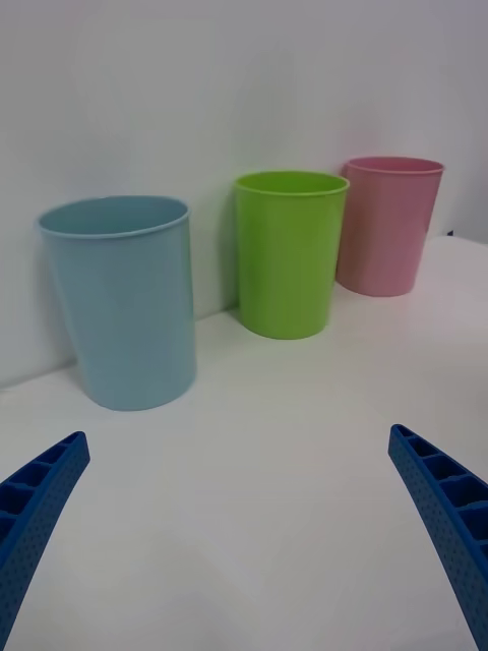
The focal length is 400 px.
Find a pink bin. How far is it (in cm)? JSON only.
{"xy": [386, 214], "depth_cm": 66.6}
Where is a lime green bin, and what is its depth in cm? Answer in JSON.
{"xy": [287, 238], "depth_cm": 53.5}
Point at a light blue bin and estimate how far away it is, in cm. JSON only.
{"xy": [124, 286], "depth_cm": 39.8}
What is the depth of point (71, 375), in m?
0.552
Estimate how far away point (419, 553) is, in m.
0.330
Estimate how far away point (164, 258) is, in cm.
40.5
